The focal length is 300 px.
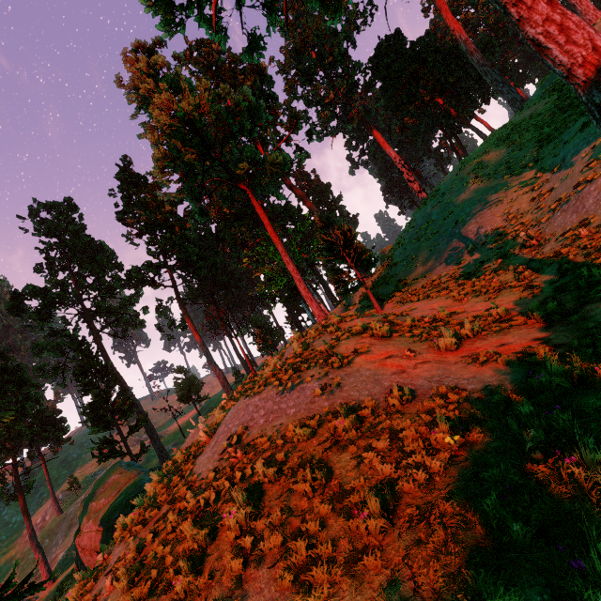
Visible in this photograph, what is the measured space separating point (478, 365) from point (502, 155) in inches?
763

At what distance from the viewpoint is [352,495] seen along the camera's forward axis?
13.8 feet

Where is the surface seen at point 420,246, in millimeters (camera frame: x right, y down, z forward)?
(8025, -3619, 20141)

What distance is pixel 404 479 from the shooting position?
12.9 feet

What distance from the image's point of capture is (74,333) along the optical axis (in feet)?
107

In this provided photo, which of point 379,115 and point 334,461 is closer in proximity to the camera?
point 334,461

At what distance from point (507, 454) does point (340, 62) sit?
168 ft

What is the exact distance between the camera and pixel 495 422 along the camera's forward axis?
4164mm

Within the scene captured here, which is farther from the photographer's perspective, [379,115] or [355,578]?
[379,115]

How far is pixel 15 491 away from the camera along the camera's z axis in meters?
31.2

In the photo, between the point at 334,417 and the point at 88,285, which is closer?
the point at 334,417

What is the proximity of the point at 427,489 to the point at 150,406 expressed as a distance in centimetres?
9034

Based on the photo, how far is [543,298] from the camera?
867 centimetres

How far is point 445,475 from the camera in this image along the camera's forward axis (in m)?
3.79

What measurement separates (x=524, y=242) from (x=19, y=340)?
95.4m

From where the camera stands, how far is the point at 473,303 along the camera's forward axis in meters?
11.1

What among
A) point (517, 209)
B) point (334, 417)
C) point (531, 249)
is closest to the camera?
point (334, 417)

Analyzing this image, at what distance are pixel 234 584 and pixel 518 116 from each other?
31.1 m

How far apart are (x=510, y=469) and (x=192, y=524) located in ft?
16.1

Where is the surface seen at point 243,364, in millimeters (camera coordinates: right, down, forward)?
(-8998, 10188, 47594)

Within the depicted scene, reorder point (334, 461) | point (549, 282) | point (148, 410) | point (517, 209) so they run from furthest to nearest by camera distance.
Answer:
point (148, 410), point (517, 209), point (549, 282), point (334, 461)

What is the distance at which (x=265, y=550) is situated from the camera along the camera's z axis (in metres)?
4.09

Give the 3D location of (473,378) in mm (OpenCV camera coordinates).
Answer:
(3232, 1463, 5605)
